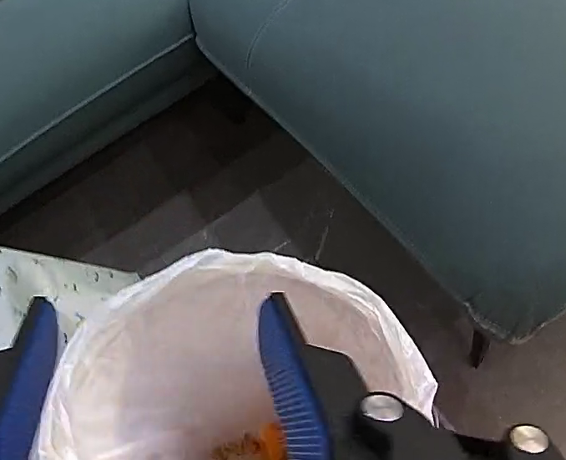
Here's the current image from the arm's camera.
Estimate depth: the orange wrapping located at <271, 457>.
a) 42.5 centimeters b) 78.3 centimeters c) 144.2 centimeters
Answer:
a
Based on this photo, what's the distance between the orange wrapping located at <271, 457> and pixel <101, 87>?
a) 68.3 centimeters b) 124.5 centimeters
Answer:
a
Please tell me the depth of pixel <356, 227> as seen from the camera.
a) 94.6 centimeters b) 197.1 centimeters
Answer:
a
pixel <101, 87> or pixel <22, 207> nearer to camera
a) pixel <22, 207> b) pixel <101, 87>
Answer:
b
